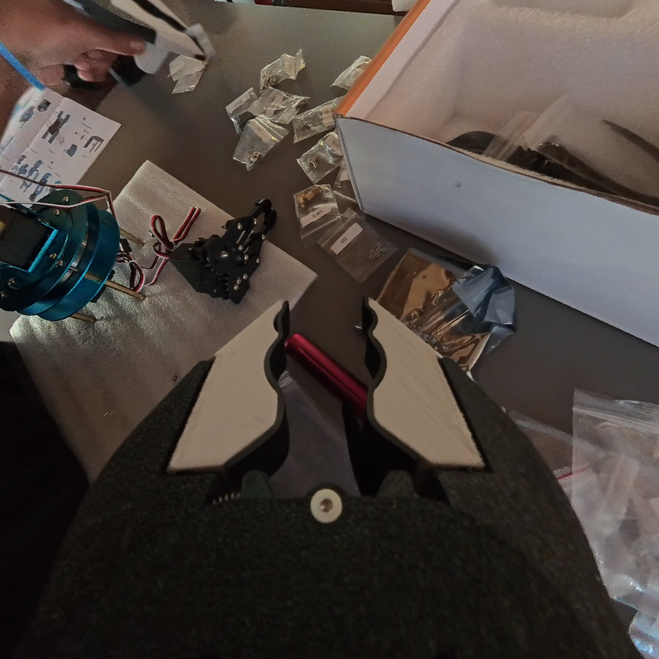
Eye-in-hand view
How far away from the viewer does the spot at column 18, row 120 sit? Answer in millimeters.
Close to 521 mm.
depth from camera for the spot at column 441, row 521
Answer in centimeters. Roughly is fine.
About 5 cm from the camera.
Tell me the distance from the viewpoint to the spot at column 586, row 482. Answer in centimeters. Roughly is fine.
Looks like 14 cm.
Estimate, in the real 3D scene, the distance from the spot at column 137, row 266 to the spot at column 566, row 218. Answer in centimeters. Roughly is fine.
Straight line: 35 cm.
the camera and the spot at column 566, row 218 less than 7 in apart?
Yes.
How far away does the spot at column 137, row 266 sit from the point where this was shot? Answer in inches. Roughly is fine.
Depth: 12 in.
